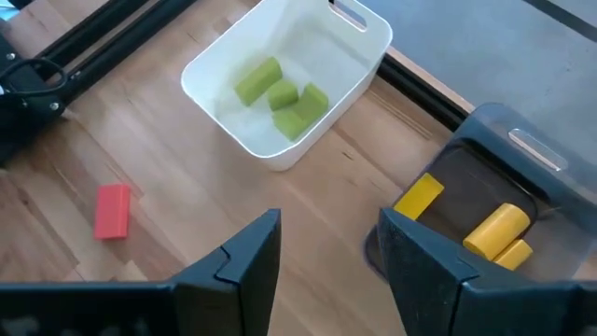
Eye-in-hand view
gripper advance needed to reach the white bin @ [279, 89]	10.5 inches
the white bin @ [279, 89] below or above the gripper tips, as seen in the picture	above
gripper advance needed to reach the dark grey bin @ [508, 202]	7.9 inches
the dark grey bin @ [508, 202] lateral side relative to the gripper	right
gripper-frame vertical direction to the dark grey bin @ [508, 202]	down
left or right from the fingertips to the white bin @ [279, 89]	left
